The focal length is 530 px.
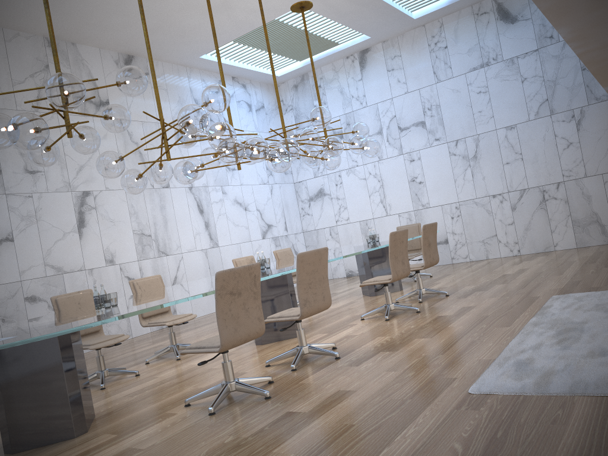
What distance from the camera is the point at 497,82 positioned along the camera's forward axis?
1021cm

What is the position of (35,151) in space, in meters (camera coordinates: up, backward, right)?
(0.70, -4.84, -2.47)

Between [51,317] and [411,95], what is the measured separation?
28.7 feet

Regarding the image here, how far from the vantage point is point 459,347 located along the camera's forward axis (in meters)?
4.32

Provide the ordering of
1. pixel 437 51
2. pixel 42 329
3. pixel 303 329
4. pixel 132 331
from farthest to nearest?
1. pixel 437 51
2. pixel 132 331
3. pixel 303 329
4. pixel 42 329

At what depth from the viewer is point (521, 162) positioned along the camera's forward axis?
10099 mm

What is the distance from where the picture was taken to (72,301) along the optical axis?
18.8 feet

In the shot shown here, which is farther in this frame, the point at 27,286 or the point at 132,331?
the point at 132,331

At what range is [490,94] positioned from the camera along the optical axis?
10.3 metres

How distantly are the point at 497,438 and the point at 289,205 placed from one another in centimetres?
1055

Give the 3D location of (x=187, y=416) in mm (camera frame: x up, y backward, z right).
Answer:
(-1363, -3806, -839)

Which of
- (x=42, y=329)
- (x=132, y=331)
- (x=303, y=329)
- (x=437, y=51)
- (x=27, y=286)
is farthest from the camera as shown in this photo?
(x=437, y=51)

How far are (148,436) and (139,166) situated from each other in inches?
262

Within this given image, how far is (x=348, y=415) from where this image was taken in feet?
10.6

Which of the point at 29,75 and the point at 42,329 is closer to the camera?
the point at 42,329

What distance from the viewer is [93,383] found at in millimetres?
5636

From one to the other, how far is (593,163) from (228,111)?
22.5ft

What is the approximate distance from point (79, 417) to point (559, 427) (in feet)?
10.4

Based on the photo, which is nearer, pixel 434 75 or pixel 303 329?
pixel 303 329

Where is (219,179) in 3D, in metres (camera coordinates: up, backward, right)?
(1.01, -11.02, -1.77)

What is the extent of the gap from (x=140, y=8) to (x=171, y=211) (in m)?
4.92

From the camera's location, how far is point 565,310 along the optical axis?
477 cm

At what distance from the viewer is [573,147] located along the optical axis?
957 centimetres
